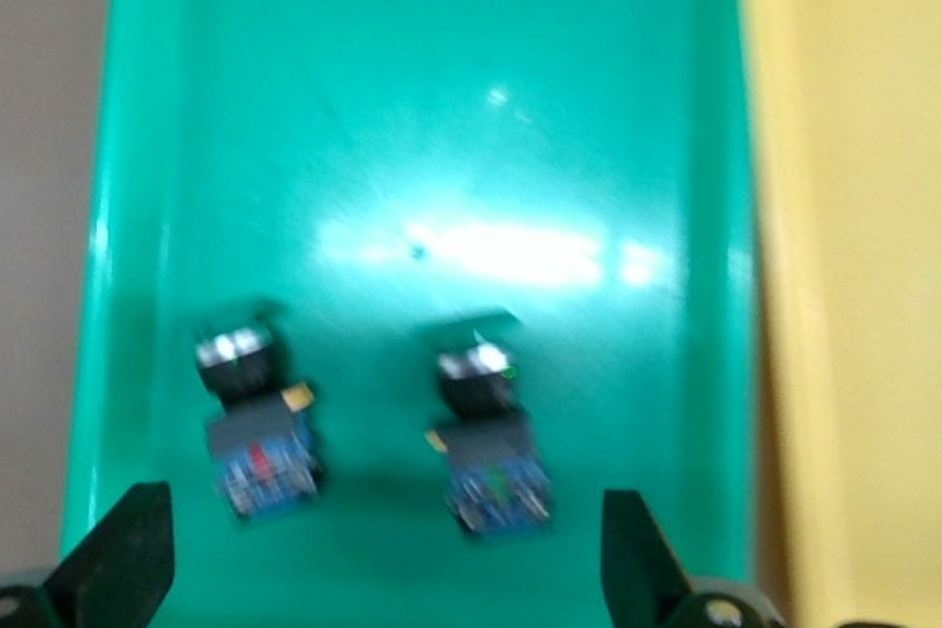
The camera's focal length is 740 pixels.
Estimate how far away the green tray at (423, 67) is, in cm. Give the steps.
True size: about 25.1 cm
Edge pixels: (90, 257), (753, 264)
Size in the image = sqrt((753 - 90)^2 + (264 - 257)^2) = 663 px
Depth = focal length * true size / size in the image = 740 * 25.1 / 663 = 28.0 cm
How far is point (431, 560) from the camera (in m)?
0.289
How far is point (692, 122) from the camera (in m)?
0.296
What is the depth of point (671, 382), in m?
0.290
